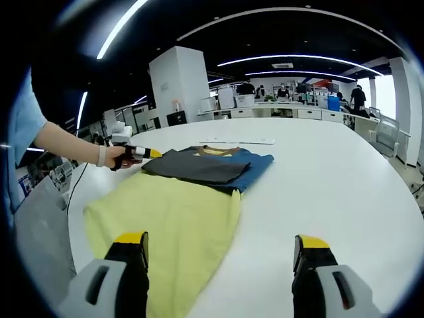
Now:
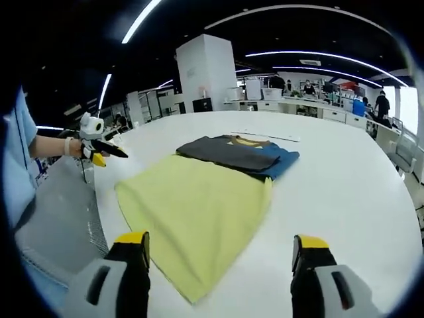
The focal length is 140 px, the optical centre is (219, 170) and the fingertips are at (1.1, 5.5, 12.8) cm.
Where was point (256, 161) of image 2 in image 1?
[222, 172]
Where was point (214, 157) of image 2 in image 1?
[177, 172]
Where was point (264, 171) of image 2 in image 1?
[231, 183]
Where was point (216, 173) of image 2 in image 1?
[180, 189]
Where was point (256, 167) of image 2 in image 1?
[222, 179]
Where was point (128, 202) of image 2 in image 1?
[94, 227]
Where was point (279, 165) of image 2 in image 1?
[250, 172]
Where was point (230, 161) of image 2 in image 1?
[194, 175]
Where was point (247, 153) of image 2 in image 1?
[214, 164]
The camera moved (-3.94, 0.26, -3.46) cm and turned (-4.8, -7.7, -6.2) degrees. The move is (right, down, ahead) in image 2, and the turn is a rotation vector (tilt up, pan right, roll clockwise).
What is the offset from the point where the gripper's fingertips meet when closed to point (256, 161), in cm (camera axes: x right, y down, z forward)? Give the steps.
Match in image 1: (222, 172)
Lens distortion: small
With the camera's turn undone = (222, 172) rotated by (4.8, 7.7, 6.2) degrees = (241, 162)
Disparity in x = 241 - 256 = -15 px
Pixels from centre = 241 - 219 = 22 px
Depth = (focal length × move right - pixels from centre × move ahead) / disparity = (140 × (-3.94) - 22 × (-3.46)) / (-15) = (-551.6 - (-76.12)) / (-15) = -475.48 / (-15) = 31.7 cm
Right of the camera = (x - centre x) × depth / focal length = (256 - 219) × 31.7 / 140 = 8.4 cm
Down from the camera = (y - centre y) × depth / focal length = (161 - 170) × 31.7 / 140 = -2.0 cm
Offset = (right, down, depth) - fingertips = (8.4, -2.0, 31.7) - (1.1, 5.5, 12.8) = (7.3, -7.5, 18.9) cm
Between the fingers? no
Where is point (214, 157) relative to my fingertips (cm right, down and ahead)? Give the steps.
Match in image 1: (177, 172)
Lens distortion: small
With the camera's turn undone = (177, 172) rotated by (4.8, 7.7, 6.2) degrees = (197, 157)
Disparity in x = 197 - 214 = -17 px
Pixels from centre = 197 - 219 = -22 px
Depth = (focal length × move right - pixels from centre × move ahead) / disparity = (140 × (-3.94) - (-22) × (-3.46)) / (-17) = (-551.6 - 76.12) / (-17) = -627.72 / (-17) = 36.9 cm
Right of the camera = (x - centre x) × depth / focal length = (214 - 219) × 36.9 / 140 = -1.3 cm
Down from the camera = (y - centre y) × depth / focal length = (157 - 170) × 36.9 / 140 = -3.4 cm
Offset = (right, down, depth) - fingertips = (-1.3, -3.4, 36.9) - (1.1, 5.5, 12.8) = (-2.4, -8.9, 24.1) cm
Between the fingers? no
